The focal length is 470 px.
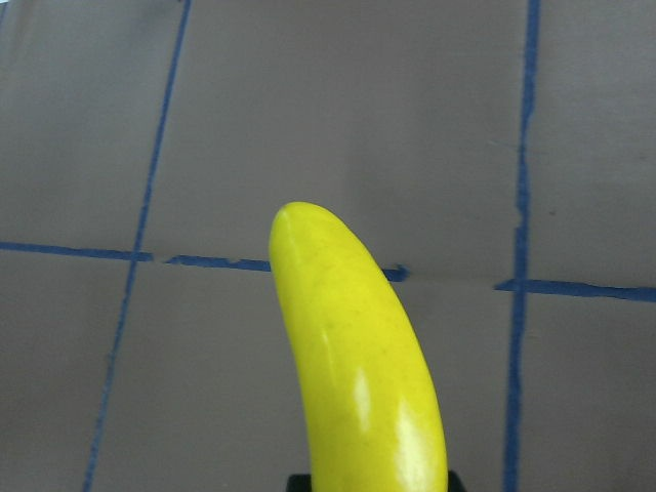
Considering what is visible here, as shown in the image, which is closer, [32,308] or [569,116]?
[569,116]

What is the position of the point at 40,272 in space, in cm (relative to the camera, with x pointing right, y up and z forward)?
(-35.6, -3.4, 58.3)

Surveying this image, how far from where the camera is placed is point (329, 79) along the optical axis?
47.7cm

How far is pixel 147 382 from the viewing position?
1.572 ft

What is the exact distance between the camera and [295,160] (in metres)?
0.471

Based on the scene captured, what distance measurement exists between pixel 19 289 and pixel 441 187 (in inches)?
20.77

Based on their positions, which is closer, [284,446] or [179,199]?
[284,446]

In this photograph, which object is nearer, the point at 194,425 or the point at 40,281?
the point at 194,425

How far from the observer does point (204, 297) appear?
475 mm

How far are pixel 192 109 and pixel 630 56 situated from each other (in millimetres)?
430

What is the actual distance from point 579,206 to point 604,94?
92 mm

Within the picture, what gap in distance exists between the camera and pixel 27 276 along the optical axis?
1.938ft

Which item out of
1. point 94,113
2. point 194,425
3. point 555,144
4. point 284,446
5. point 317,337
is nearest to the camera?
point 317,337

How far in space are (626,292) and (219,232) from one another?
14.16 inches

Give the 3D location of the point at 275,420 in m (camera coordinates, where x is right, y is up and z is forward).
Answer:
(-0.047, -0.154, 0.414)

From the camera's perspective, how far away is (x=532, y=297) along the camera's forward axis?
35.5 cm

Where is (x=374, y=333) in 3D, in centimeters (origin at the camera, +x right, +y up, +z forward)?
(1.3, -2.6, 13.6)

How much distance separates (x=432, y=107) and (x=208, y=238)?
0.255 meters

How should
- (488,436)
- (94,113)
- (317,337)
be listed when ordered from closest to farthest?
(317,337) < (488,436) < (94,113)

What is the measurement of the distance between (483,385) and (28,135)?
0.669m

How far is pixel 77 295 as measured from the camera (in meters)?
0.547

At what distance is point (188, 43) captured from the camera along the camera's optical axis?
0.572 metres

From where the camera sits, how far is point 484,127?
40.1 centimetres
